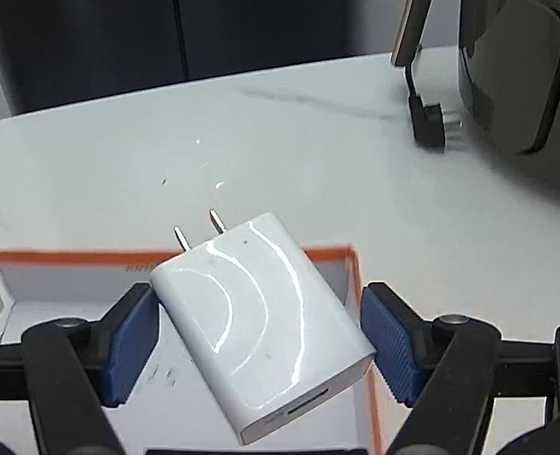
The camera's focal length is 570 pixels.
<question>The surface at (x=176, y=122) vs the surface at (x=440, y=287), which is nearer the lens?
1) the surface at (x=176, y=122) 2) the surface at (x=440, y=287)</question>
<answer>2</answer>
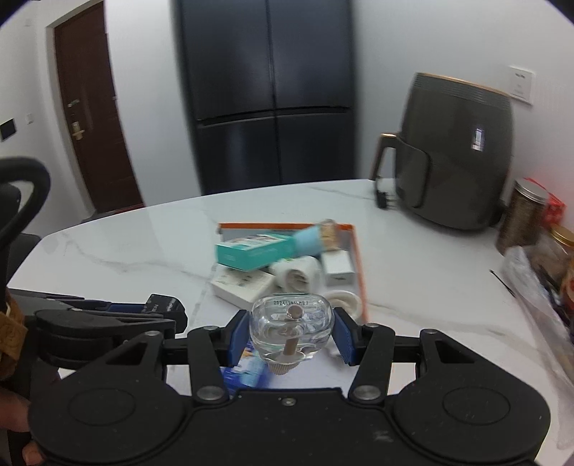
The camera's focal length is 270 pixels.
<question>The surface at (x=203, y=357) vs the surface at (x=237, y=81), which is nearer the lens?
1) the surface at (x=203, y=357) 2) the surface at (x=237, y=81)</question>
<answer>1</answer>
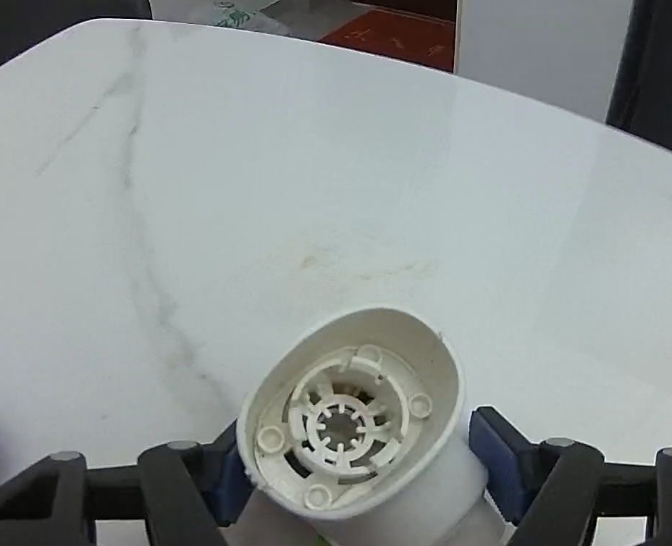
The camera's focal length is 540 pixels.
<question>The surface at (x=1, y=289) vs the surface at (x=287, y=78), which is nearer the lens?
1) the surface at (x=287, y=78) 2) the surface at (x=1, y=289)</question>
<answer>2</answer>
